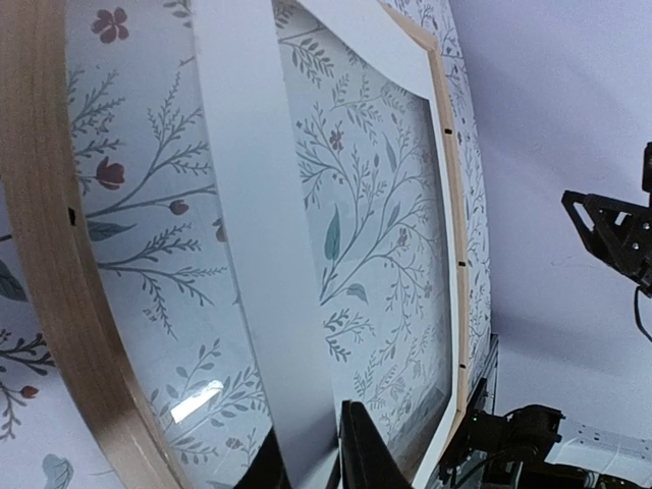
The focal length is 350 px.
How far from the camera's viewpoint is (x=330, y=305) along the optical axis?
205 millimetres

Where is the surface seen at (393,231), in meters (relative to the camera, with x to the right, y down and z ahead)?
(0.054, -0.006, 0.264)

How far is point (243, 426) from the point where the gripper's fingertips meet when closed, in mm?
83

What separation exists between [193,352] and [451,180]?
0.271 meters

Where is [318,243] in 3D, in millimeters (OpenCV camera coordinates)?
(-3, 2, 195)

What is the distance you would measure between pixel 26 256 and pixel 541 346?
732 mm

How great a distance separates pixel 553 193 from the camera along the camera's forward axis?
1.564ft

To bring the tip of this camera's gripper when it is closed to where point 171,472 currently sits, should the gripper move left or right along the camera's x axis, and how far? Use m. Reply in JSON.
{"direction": "left", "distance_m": 0.055}

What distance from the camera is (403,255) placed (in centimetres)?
27.7

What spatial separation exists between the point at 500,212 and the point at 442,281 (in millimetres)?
285

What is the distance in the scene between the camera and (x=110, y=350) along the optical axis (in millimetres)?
87

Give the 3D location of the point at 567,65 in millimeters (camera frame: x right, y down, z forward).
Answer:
(376, -267, 396)

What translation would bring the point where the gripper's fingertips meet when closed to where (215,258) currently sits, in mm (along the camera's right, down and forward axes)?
(-46, -44, 50)

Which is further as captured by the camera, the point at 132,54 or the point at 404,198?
the point at 404,198

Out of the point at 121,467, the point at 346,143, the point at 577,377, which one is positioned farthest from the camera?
the point at 577,377

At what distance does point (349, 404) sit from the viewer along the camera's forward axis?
8.5 cm

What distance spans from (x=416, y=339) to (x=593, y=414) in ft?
1.939

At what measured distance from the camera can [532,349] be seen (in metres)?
0.575

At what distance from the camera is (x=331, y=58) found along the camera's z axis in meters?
0.203

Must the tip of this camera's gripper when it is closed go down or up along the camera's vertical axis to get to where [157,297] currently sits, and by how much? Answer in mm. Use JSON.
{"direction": "up", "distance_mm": 29}

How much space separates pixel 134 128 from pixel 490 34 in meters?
0.564

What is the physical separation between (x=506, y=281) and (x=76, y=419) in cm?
64.4

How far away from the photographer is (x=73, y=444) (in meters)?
0.090

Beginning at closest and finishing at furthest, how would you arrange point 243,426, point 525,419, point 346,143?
point 243,426
point 346,143
point 525,419

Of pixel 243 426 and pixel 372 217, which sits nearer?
pixel 243 426

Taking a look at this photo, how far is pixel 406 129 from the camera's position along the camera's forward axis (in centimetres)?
28.2
